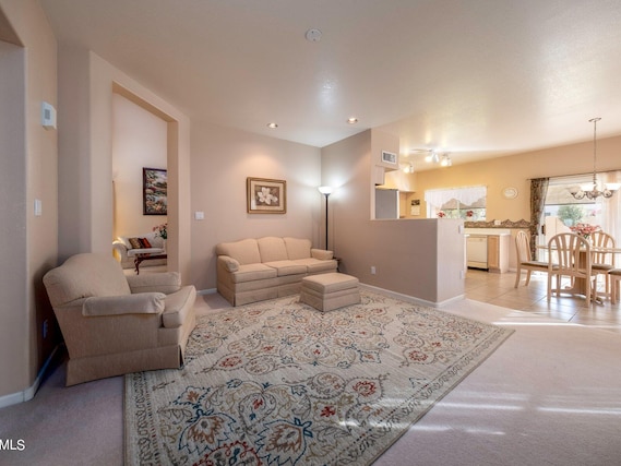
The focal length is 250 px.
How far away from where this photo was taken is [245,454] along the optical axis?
1.24m

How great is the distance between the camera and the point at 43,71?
5.94 feet

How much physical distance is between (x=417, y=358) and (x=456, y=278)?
2094 millimetres

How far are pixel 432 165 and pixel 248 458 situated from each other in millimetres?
7404

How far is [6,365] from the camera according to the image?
1.48 metres

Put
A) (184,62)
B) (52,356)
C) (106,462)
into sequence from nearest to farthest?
(106,462)
(52,356)
(184,62)

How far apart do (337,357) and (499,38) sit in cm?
307

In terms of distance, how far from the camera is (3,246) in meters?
1.48

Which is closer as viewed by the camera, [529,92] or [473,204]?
[529,92]

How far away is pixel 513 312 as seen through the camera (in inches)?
136

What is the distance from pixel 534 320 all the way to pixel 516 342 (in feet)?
2.94

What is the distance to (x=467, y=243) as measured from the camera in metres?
6.59

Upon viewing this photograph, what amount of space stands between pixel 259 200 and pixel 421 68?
3027 mm

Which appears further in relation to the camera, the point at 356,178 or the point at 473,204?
the point at 473,204

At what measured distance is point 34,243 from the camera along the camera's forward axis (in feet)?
5.37

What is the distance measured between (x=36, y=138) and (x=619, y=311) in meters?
6.50

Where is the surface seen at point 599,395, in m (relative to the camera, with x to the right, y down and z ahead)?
(1.97, 1.11, 1.84)

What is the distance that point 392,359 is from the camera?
2200 mm

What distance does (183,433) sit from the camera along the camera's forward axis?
1.34 metres

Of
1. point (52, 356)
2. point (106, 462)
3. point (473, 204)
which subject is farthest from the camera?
point (473, 204)

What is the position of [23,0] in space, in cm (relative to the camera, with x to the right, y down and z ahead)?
(-188, -152, 152)

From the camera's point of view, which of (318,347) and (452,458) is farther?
(318,347)

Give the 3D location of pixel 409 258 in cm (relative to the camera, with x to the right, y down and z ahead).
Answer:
(146, 37, 383)
